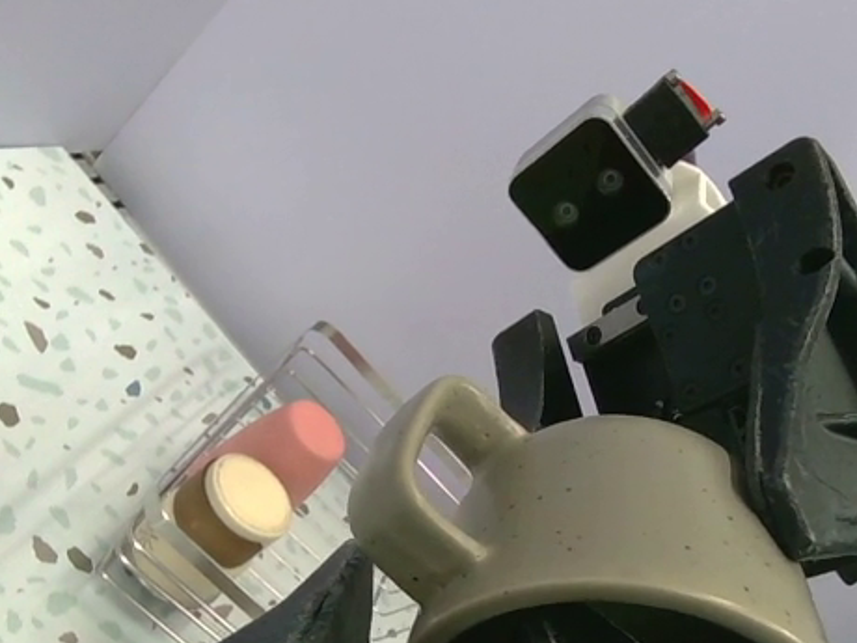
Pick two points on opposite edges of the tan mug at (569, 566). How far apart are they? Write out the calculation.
Real size ≈ 5.3 cm
Endpoints: (412, 630), (740, 497)
Size in the image = √((740 - 412)² + (630 - 497)²) = 354 px
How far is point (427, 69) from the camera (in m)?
0.652
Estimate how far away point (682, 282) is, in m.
0.206
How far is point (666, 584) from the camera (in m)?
0.088
